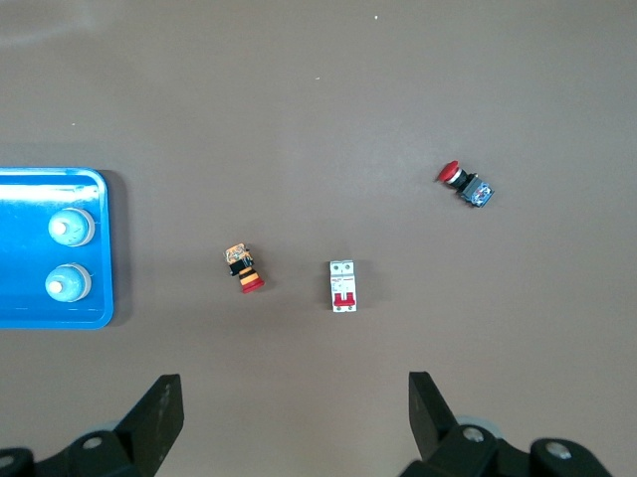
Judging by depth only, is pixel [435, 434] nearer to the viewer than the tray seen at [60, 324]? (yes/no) Yes.
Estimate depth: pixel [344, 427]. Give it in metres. 0.660
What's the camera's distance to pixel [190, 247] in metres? 0.638
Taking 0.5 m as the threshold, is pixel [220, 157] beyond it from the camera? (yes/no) Yes.
